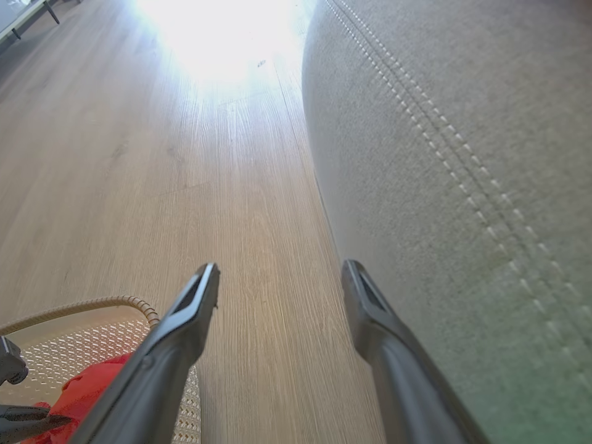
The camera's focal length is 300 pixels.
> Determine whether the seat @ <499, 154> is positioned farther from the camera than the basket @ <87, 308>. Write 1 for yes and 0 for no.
0
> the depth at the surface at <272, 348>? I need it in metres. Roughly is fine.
0.42 metres.
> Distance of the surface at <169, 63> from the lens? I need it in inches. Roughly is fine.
42 inches.
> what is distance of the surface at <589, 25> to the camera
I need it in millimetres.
114 millimetres.
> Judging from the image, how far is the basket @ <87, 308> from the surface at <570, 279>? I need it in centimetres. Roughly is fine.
39 centimetres.
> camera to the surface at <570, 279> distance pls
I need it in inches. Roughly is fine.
4 inches.
